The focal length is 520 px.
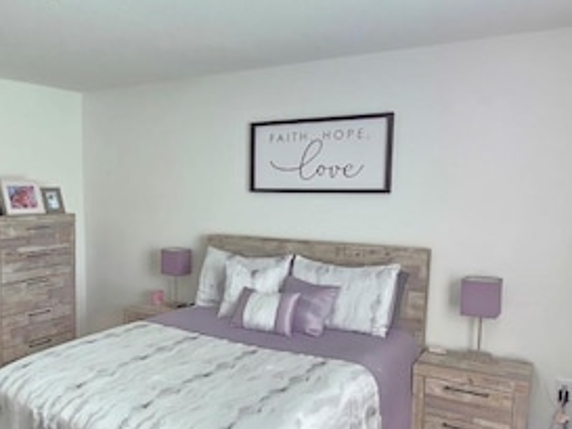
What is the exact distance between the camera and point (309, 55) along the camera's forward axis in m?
3.54

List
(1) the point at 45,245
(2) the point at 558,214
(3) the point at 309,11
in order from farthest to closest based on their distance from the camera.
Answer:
(1) the point at 45,245
(2) the point at 558,214
(3) the point at 309,11

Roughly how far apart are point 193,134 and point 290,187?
3.10 feet

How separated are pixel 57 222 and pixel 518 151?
3.20 m

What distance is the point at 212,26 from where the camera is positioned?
9.13 feet

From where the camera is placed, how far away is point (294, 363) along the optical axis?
2.56 meters

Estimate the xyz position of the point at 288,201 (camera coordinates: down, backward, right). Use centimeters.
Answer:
(-8, -382, -4)

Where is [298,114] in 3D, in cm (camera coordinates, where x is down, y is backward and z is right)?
(-69, -378, 3)

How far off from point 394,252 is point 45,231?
2586 mm

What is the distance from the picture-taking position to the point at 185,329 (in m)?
3.05

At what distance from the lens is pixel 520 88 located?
3.26m

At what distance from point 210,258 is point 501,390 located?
6.41 feet

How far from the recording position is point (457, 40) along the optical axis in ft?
10.9

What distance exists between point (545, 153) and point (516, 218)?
374 millimetres

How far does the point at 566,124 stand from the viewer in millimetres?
3178

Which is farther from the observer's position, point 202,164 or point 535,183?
point 202,164

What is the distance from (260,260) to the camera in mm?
3585

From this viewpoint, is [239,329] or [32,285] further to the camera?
[32,285]

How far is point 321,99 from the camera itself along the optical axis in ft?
12.2

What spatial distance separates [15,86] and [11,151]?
20.7 inches

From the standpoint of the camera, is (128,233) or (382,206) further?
(128,233)

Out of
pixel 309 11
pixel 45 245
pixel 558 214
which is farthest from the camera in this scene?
pixel 45 245

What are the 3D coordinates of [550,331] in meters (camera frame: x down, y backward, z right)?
(0.67, -3.21, 1.39)
